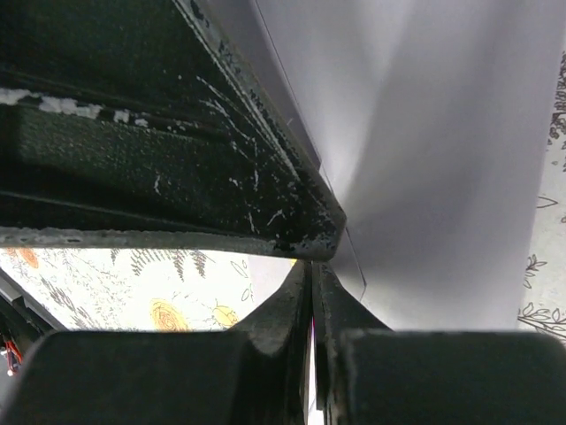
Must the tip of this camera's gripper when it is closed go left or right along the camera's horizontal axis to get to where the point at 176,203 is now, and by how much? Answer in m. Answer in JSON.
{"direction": "left", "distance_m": 0.033}

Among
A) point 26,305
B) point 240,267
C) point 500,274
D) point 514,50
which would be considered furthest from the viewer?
point 26,305

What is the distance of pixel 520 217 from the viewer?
10.3 centimetres

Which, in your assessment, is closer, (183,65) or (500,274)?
(183,65)

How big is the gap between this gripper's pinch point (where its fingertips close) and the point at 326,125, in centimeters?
5.3

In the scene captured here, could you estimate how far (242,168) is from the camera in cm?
7.8

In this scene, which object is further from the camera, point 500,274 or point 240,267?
point 240,267

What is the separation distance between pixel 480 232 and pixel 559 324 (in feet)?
0.120

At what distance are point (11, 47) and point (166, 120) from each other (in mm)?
25

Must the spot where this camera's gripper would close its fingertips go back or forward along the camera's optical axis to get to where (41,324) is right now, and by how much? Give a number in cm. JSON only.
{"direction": "forward", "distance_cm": 24.3}

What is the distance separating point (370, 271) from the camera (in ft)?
0.458

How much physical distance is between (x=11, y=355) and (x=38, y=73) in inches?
20.46

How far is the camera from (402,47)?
0.105 metres

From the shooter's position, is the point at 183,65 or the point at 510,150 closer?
the point at 183,65

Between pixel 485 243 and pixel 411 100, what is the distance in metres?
0.049

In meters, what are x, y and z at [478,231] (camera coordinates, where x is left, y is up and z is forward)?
(-0.060, -0.006, 0.111)

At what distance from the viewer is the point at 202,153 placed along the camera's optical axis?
2.98 inches

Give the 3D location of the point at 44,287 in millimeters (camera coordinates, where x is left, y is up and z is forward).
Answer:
(207, -65, 348)

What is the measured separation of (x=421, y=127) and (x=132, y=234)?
83mm

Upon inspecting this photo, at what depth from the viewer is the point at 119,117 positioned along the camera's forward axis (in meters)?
0.068

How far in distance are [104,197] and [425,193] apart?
0.291 ft

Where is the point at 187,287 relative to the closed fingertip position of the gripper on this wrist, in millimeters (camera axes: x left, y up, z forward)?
(64, -21, 67)

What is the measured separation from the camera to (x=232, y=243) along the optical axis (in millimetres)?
82

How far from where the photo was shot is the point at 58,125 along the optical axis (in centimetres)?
6.9

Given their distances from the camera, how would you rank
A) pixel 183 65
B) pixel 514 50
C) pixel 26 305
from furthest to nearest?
pixel 26 305 > pixel 514 50 > pixel 183 65

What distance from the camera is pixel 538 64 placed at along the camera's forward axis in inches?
3.48

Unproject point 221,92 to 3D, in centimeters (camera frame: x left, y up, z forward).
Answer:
(1.1, 2.2, 7.2)
